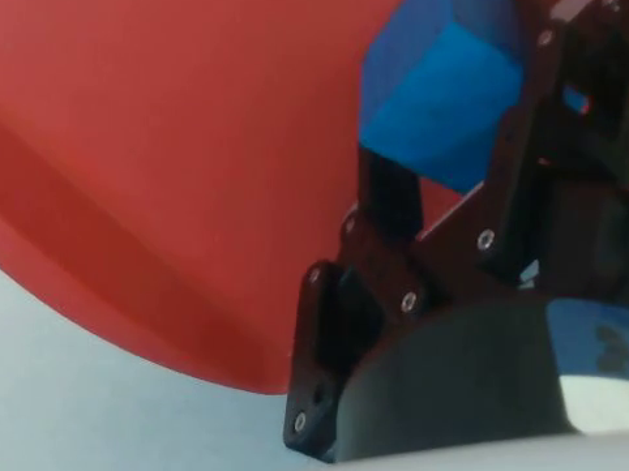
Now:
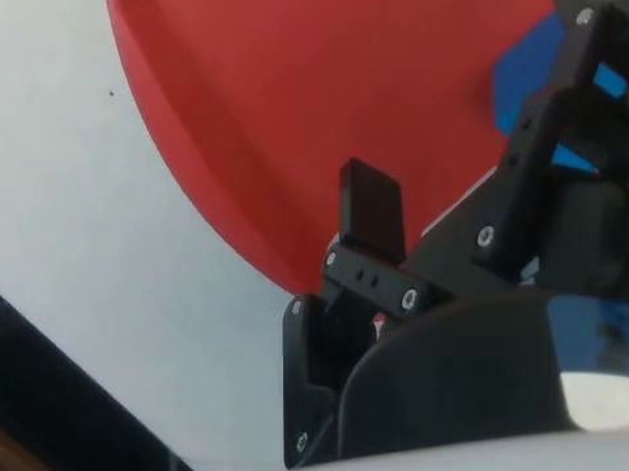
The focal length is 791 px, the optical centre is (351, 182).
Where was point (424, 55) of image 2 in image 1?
[273, 58]
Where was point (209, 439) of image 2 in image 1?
out of view
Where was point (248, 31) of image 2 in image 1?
[39, 62]
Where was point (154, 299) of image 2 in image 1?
[44, 396]
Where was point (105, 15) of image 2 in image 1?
out of view
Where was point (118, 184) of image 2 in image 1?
out of view
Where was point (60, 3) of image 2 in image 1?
out of view
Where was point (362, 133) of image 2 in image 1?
[225, 169]
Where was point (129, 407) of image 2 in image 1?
out of view
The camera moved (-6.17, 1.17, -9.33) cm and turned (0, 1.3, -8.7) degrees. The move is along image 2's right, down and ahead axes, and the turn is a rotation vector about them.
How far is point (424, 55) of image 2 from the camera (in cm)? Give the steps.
In image 1: (273, 58)
Lens distortion: small
With the camera's turn undone = (273, 58) rotated by (0, -1.3, 8.7) degrees = (275, 46)
Shift in x = 275 - 424 = -149 px
Pixels from centre = 275 - 351 = -76 px
Depth = (focal length * move right - pixels from centre * move ahead) / shift = (791 * (-6.17) - (-76) * (-9.33)) / (-149) = (-4880.47 - 709.08) / (-149) = -5589.55 / (-149) = 37.5 cm
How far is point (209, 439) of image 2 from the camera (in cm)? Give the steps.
In image 1: out of view, so can't triangulate
Depth ~ 62.4 cm
